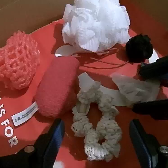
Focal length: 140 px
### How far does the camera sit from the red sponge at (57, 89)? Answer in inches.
Around 5.1 in

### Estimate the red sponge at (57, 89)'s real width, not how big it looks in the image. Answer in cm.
Around 4.0 cm

